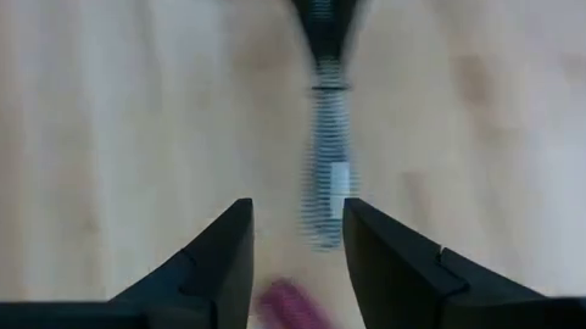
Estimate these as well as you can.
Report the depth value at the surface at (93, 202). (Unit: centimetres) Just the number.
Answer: 22.7
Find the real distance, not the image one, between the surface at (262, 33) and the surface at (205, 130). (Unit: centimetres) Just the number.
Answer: 7.3
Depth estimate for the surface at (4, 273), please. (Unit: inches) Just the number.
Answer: 8.6
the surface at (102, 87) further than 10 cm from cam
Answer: yes
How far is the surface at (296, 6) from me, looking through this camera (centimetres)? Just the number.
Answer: 17.9
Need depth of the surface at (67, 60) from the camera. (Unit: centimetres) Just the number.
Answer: 24.2
